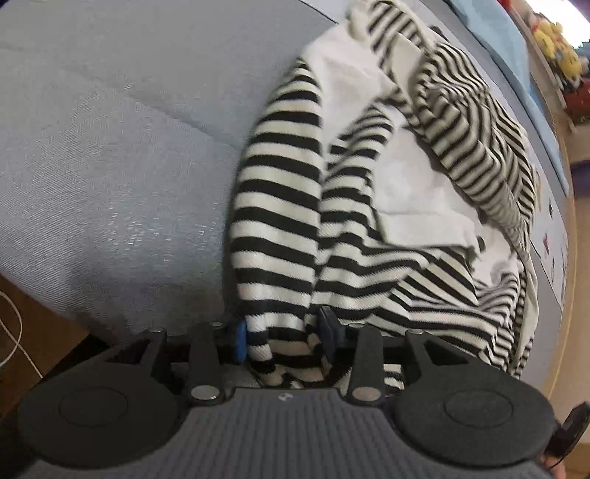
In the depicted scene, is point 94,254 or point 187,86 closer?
point 94,254

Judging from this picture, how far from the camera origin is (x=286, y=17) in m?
0.19

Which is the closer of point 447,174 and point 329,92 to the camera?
point 329,92

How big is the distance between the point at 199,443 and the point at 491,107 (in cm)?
47.6

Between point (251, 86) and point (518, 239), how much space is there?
0.42m

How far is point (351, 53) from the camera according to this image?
191 millimetres

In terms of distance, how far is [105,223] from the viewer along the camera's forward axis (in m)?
0.14

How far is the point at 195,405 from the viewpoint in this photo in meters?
0.05

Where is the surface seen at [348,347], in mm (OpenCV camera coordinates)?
(23, 38, 97)

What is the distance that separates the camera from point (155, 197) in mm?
153

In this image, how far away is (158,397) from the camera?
54mm

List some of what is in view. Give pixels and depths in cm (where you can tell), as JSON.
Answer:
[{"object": "grey bed cover", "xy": [110, 147], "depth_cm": 14.0}, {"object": "white cable", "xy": [21, 325]}]

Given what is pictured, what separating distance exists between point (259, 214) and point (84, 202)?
0.11 m

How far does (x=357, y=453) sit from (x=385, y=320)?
0.15 m

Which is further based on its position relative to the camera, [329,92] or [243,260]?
[329,92]

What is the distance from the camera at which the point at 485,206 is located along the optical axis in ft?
0.84

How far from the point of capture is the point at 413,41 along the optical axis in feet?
0.78

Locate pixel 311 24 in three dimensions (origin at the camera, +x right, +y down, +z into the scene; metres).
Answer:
(0.023, -0.223, 0.205)
